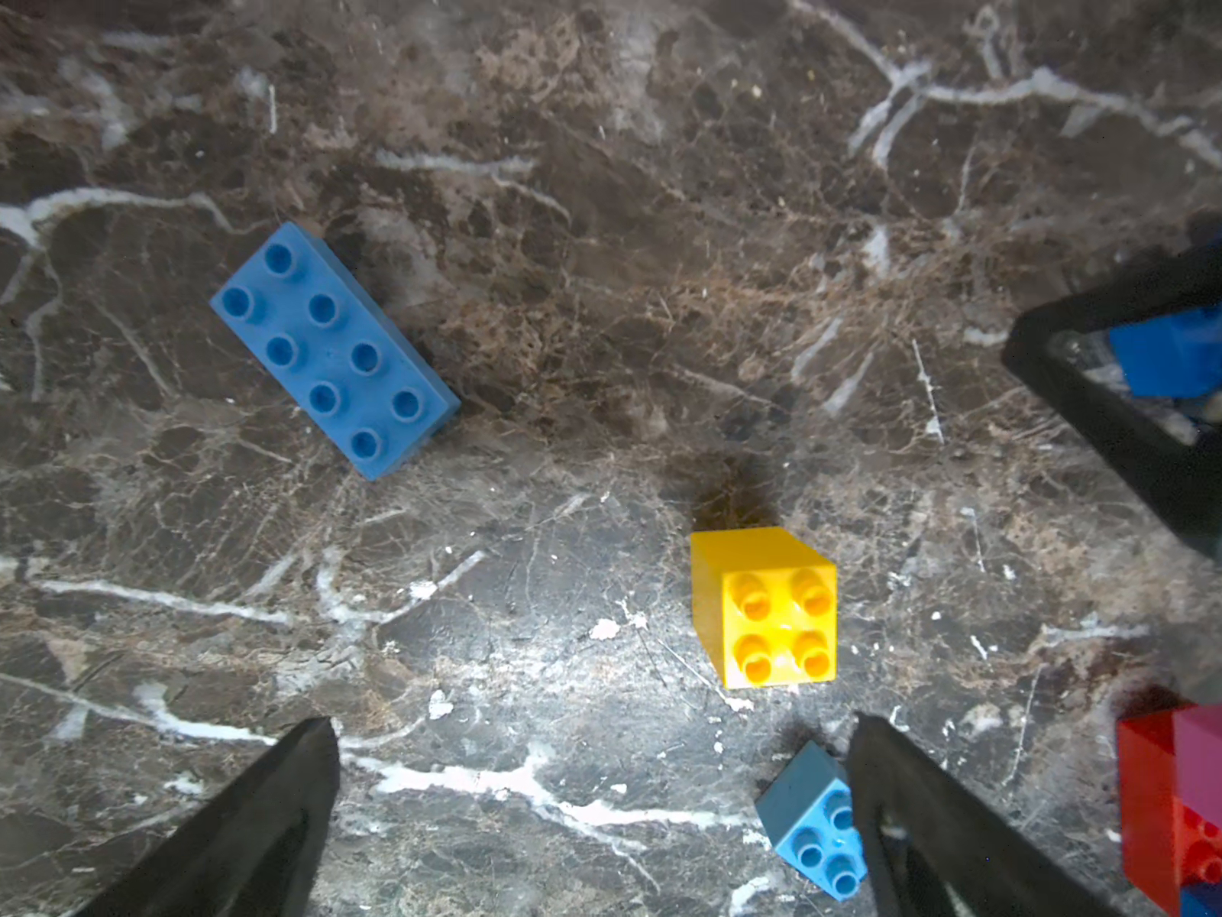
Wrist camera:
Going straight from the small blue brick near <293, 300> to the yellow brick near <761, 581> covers 14.8 cm.
